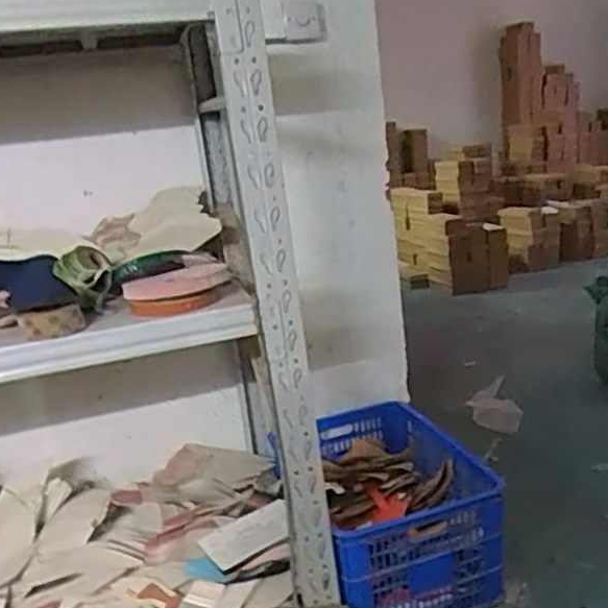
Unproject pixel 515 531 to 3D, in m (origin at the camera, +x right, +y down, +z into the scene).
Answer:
(0.555, 0.597, 1.759)

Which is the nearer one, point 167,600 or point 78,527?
point 167,600

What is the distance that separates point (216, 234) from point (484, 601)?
3.314 ft

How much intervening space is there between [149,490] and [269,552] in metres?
0.429

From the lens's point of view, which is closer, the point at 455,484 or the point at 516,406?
the point at 455,484

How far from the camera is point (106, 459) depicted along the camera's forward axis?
1.823 meters

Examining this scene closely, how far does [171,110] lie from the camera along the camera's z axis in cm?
166.7

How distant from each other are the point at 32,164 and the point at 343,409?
3.390ft

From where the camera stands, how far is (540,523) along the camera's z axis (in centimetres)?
177.4

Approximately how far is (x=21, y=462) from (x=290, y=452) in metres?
0.800

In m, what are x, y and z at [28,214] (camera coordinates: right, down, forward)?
(-0.613, -0.198, 1.620)

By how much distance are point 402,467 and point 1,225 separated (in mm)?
1088

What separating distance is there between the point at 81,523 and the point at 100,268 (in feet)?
2.095

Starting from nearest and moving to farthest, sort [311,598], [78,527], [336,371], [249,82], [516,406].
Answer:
1. [249,82]
2. [311,598]
3. [78,527]
4. [336,371]
5. [516,406]

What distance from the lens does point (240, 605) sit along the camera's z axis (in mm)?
1408

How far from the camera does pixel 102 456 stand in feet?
5.983

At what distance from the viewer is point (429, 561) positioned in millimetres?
1469

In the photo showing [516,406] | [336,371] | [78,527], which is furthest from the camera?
[516,406]

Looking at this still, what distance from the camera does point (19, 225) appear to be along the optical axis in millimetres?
1596

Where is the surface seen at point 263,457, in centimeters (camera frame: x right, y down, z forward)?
(-10.8, 41.4, 186.9)

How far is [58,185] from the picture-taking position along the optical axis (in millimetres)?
1672

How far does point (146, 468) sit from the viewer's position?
1.826m

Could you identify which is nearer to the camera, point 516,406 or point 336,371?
point 336,371
